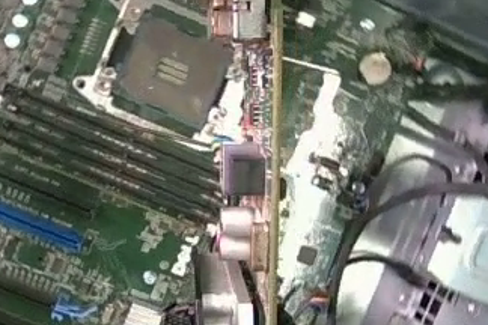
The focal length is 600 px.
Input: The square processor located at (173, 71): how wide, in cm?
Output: Approx. 5.9 cm.
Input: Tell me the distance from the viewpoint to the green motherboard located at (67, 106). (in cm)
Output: Approx. 34.9 cm.
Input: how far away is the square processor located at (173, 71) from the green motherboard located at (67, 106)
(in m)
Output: Approx. 0.066 m.
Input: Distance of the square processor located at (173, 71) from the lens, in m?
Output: Approx. 0.354 m.
